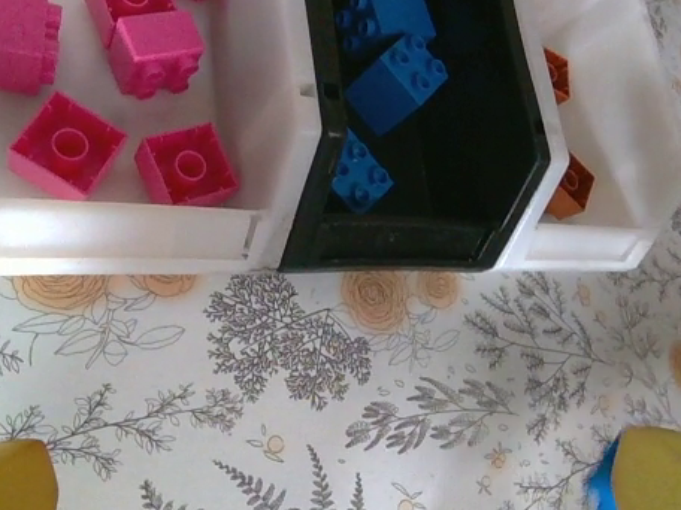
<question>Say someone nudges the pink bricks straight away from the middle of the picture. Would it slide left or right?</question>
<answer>Left.</answer>
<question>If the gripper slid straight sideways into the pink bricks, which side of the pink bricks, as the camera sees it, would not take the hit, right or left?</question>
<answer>Left.</answer>
